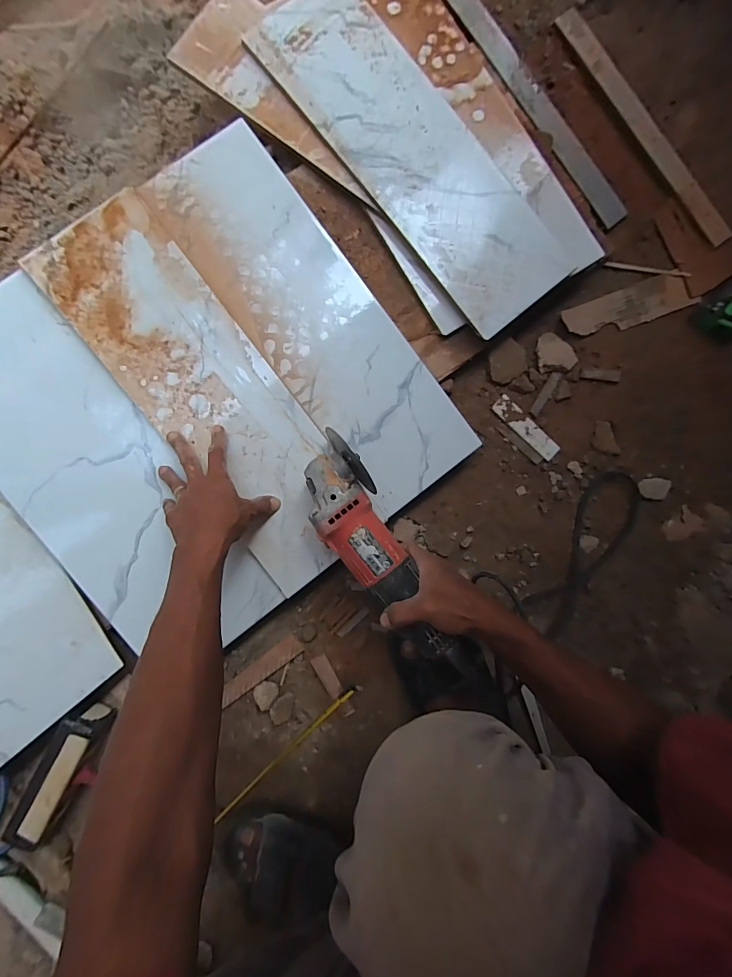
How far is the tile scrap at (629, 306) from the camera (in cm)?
59.6
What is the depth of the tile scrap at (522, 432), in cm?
57.5
